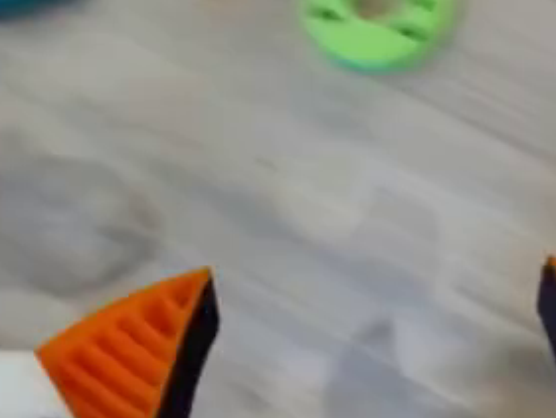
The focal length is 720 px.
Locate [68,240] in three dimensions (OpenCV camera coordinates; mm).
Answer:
(-129, 20, 467)

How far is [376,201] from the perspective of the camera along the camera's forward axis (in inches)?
16.82

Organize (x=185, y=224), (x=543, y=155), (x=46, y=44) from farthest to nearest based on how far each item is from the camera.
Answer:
1. (x=46, y=44)
2. (x=185, y=224)
3. (x=543, y=155)

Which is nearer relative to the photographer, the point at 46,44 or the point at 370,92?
the point at 370,92

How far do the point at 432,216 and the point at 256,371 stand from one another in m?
0.138

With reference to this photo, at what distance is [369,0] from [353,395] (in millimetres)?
237

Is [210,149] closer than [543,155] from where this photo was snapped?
No

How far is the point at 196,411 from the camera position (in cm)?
43.1

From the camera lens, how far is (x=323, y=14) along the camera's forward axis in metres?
0.442

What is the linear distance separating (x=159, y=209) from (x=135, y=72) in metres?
0.091

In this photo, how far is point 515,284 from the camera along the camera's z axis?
0.401 metres

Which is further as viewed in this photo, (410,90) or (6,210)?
(6,210)

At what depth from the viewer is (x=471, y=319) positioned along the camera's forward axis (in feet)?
1.324

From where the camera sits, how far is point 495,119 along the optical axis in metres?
0.420

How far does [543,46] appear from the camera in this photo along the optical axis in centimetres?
42.1

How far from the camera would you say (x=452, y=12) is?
0.437 m

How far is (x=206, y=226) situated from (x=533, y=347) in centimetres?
20.6

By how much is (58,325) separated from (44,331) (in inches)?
0.40

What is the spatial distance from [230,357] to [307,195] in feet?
0.351

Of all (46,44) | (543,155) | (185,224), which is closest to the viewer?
(543,155)

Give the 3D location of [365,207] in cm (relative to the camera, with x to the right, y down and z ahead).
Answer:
(5.2, -0.1, 42.8)

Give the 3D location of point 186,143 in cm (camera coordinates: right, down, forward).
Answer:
(-5.5, -4.0, 46.1)

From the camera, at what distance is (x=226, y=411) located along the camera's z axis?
42.7cm
